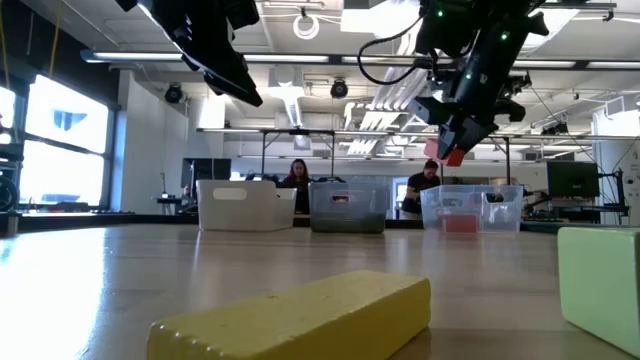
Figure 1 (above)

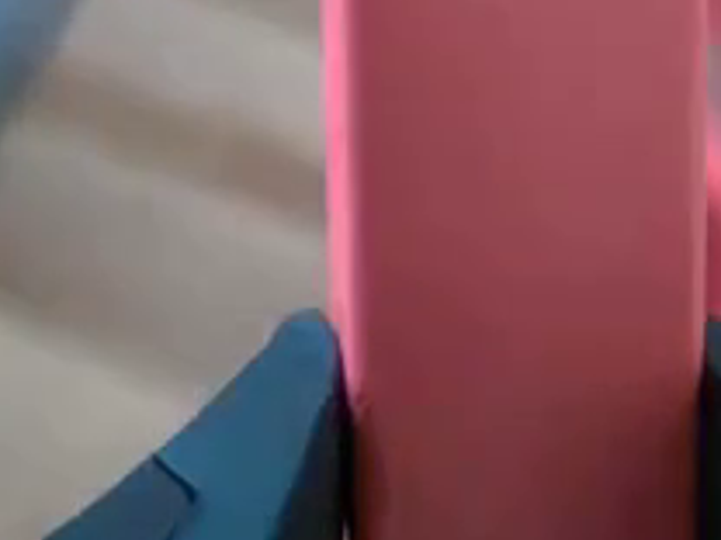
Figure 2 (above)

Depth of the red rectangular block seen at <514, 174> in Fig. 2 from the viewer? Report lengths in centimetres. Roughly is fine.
About 9 centimetres

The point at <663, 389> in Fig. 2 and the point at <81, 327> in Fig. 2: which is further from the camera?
The point at <81, 327> in Fig. 2

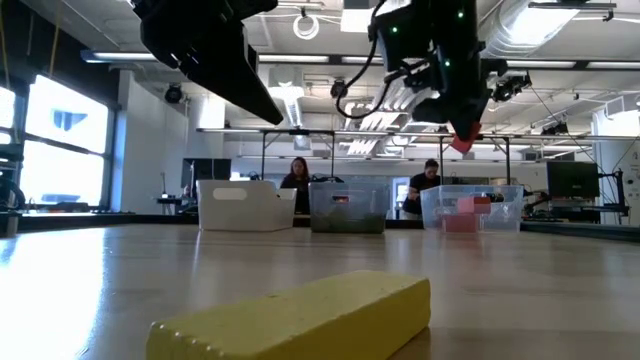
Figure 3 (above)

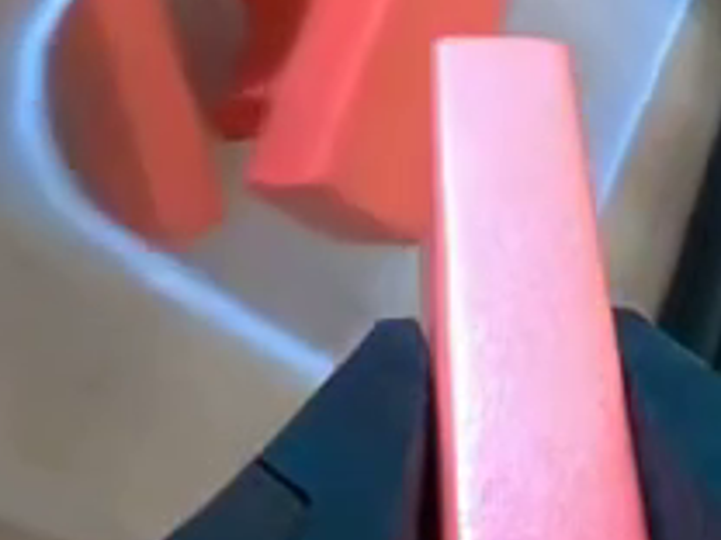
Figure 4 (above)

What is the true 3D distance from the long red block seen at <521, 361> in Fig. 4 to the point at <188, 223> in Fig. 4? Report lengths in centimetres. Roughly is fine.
About 15 centimetres

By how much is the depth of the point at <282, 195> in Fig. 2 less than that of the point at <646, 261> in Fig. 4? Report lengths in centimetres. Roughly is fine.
11 centimetres

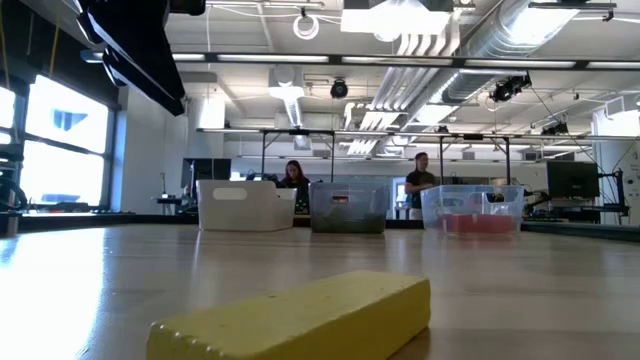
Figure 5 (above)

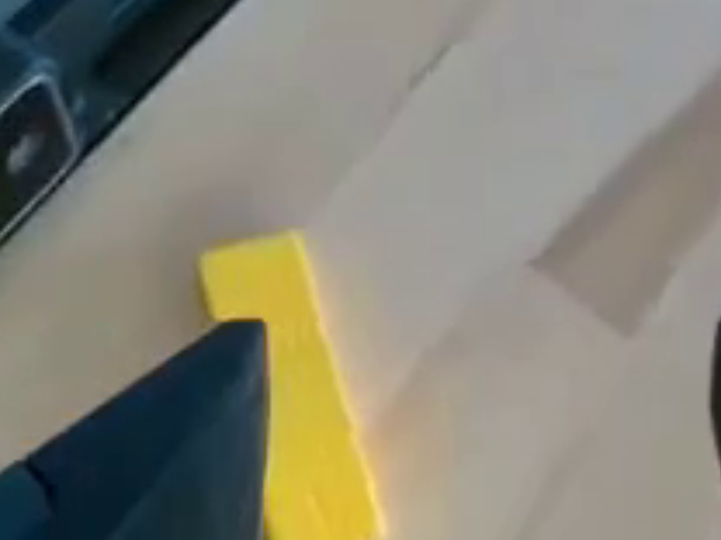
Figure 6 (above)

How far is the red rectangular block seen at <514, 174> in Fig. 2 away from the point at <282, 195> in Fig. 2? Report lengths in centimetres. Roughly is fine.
About 16 centimetres

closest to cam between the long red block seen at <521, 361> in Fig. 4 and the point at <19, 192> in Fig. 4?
The long red block seen at <521, 361> in Fig. 4

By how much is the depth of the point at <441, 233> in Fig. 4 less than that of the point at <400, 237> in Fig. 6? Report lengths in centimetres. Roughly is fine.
17 centimetres

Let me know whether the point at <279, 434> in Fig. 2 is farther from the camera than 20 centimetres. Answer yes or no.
No

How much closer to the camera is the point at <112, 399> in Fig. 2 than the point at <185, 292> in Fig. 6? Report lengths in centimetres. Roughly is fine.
3 centimetres

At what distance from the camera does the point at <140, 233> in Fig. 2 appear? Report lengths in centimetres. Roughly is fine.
About 24 centimetres

